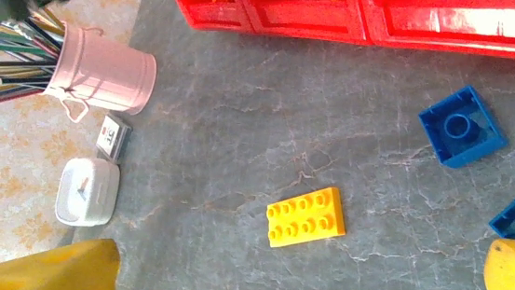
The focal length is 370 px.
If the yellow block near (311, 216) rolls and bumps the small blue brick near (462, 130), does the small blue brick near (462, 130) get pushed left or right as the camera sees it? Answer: right
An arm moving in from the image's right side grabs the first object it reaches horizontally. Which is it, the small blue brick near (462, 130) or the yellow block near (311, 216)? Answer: the small blue brick
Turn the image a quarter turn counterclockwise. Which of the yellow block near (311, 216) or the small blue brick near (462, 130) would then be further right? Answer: the yellow block
